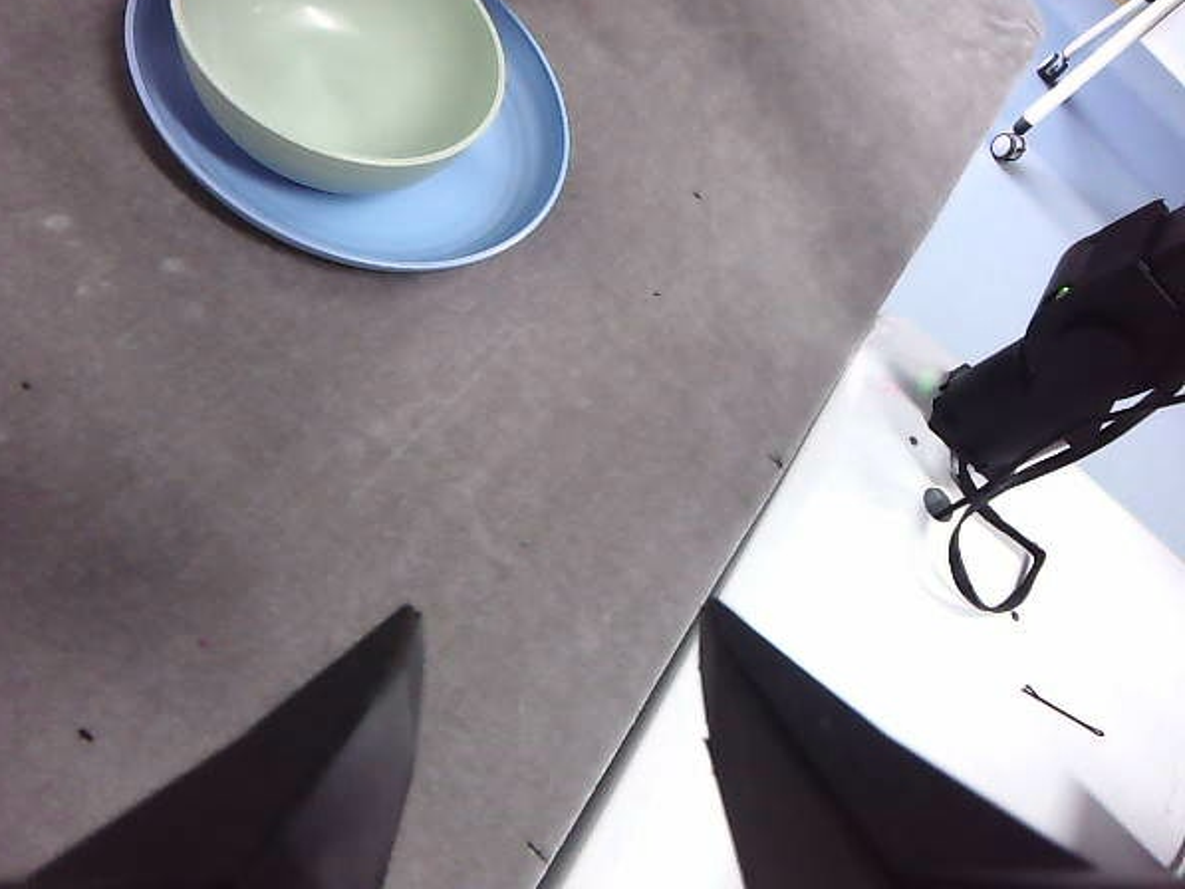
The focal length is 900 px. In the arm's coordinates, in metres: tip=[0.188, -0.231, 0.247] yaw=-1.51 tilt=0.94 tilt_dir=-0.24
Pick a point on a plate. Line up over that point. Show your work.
Plate: at (455, 219)
Spot straight below the gripper: (318, 817)
Gap right in the picture ≈ 0.027 m
Gap up in the picture ≈ 0.260 m
Picture right, in the arm's axes = (cos(yaw), sin(yaw)) = (cos(-1.51), sin(-1.51)) = (0.061, -0.998)
Picture up, in the arm's axes = (-sin(yaw), cos(yaw)) = (0.998, 0.061)
Move = gap right * picture right + gap up * picture up = 0.027 * (0.061, -0.998) + 0.260 * (0.998, 0.061) = (0.261, -0.011) m
Goal = tip + move = (0.188, -0.231) + (0.261, -0.011) = (0.449, -0.242) m
Distance to move = sqrt(0.261^2 + (-0.011)^2) = 0.261 m
Lined up to begin with (within 0.02 m)? 0.261 >= 0.02, so no
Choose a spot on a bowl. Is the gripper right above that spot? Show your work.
Bowl: at (344, 56)
Spot straight below the gripper: (318, 817)
Gap right in the picture ≈ -0.036 m, after correcting for the viewing angle (in raw pixels, the point is right of the landing spot)
Gap up in the picture ≈ 0.335 m
Picture right, in the arm's axes = (cos(yaw), sin(yaw)) = (cos(-1.51), sin(-1.51)) = (0.061, -0.998)
Picture up, in the arm's axes = (-sin(yaw), cos(yaw)) = (0.998, 0.061)
Move = gap right * picture right + gap up * picture up = -0.036 * (0.061, -0.998) + 0.335 * (0.998, 0.061) = (0.332, 0.056) m
Goal = tip + move = (0.188, -0.231) + (0.332, 0.056) = (0.520, -0.175) m
Distance to move = sqrt(0.332^2 + 0.056^2) = 0.337 m
Lined up (within 0.02 m)? 0.337 >= 0.02, so no
